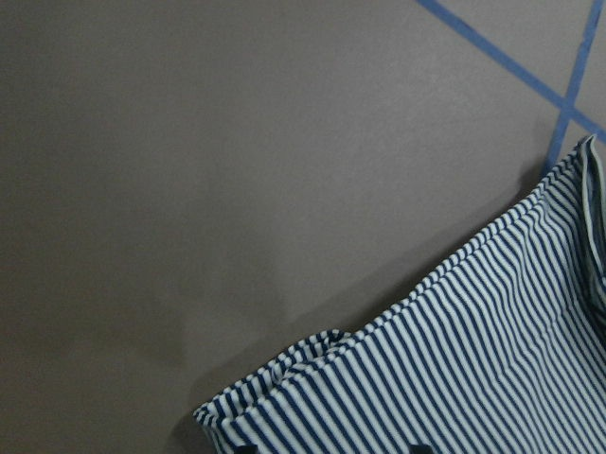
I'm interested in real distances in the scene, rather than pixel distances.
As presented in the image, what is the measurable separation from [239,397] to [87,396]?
0.066 meters

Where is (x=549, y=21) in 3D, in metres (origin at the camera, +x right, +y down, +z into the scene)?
(0.174, -0.147, 0.309)

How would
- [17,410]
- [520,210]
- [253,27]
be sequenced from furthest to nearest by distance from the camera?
[520,210], [253,27], [17,410]

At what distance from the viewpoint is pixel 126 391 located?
0.198 meters

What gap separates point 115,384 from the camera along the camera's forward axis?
197 millimetres

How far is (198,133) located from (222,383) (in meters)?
0.123

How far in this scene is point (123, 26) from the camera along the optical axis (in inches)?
8.39

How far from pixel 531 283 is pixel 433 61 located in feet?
0.485

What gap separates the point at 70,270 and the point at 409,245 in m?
0.174

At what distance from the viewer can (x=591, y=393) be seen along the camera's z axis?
27.9 cm

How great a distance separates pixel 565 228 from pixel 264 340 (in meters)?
0.197

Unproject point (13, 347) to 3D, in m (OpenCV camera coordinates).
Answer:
(-0.123, 0.050, 0.186)

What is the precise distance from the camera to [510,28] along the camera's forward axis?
0.296 m

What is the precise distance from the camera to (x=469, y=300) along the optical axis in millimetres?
237

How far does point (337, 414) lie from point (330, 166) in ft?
0.416

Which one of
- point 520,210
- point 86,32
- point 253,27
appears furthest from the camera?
point 520,210

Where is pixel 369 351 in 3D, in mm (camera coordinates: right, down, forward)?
(32, 59, 213)

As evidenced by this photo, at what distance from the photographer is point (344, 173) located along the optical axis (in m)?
0.244

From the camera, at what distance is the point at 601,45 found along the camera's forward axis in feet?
1.065

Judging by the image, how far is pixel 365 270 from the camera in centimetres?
24.3

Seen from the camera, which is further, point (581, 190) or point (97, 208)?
point (581, 190)

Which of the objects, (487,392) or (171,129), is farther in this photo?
(487,392)

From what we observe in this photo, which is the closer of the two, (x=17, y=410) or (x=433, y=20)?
(x=17, y=410)
